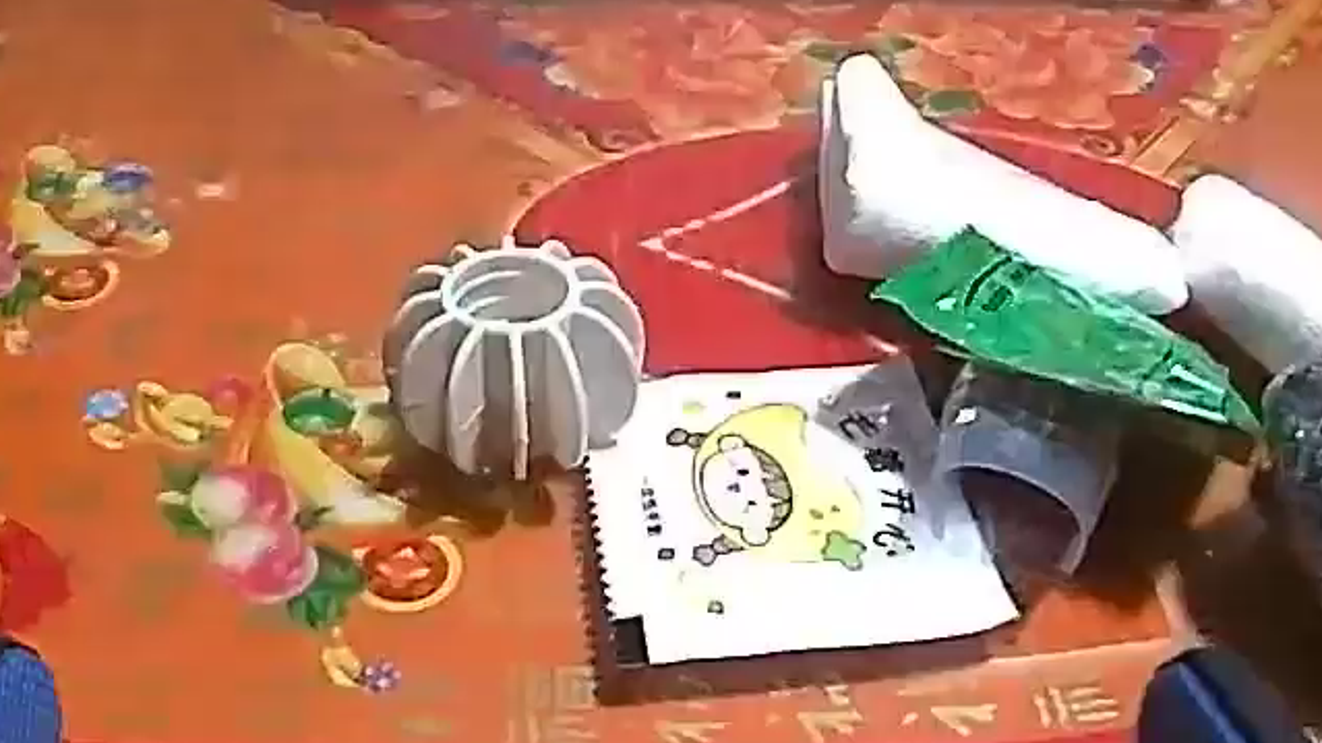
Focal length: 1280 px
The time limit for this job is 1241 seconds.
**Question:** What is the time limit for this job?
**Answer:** 1241 seconds

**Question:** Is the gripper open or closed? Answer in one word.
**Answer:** Open

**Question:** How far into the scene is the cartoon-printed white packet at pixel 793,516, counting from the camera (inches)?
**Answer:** 8.1 inches

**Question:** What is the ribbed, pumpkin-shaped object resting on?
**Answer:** An orange and red patterned surface

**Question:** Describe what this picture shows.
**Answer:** A grey ribbed round object, a pad with a cartoon face on it, a green packet, a grey cup-like object and some white shapes lie on an orange and red surface with a floral pattern.

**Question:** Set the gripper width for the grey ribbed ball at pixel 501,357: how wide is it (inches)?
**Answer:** 1.7 inches

